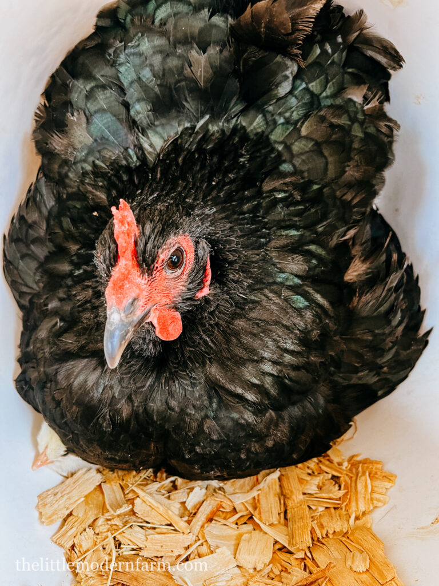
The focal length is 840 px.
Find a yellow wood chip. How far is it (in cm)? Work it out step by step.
Pixel: (67, 495)
Edges: (41, 515), (98, 471)
Size in the image = √((98 - 41)² + (515 - 471)²) = 72 px
Physical size ≈ 4.8 cm
Depth = focal length × physical size / size in the image = 840 × 4.8 / 72 = 56.0 cm
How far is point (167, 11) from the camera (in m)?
0.524
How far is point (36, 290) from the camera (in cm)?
54.0
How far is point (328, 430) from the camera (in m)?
0.548
